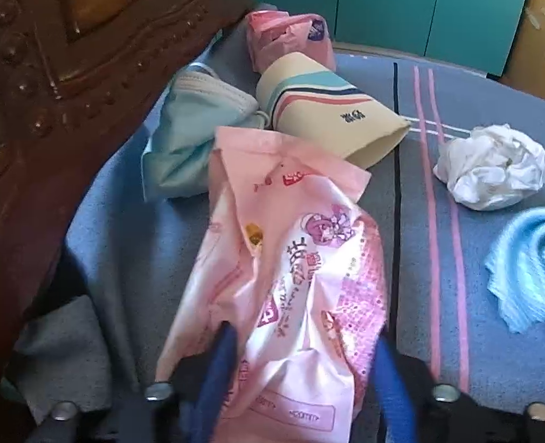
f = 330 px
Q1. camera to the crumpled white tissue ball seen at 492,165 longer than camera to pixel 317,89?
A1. no

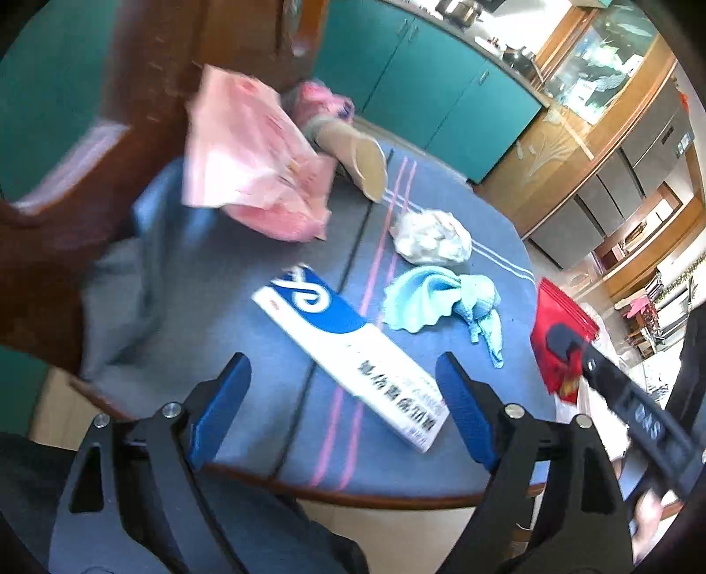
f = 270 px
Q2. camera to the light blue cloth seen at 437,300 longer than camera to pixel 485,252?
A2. no

